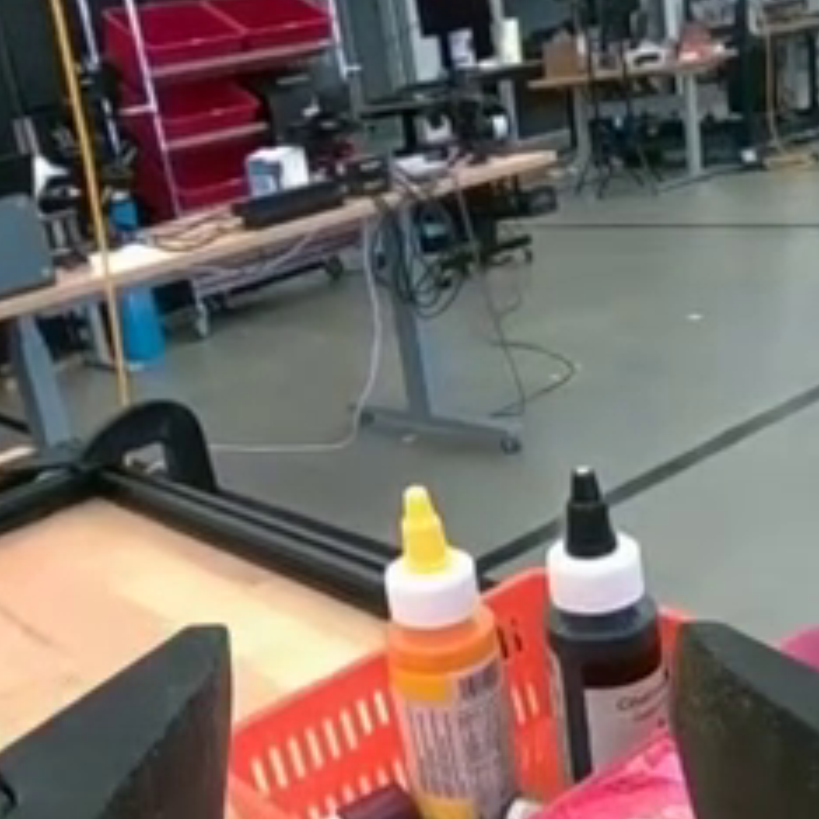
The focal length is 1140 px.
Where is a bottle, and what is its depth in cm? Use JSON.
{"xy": [446, 649], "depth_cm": 33.5}
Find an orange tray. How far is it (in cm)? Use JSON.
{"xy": [320, 743], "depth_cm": 36.6}
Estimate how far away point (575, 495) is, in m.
0.33
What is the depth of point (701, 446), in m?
2.93
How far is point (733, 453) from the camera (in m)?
2.85
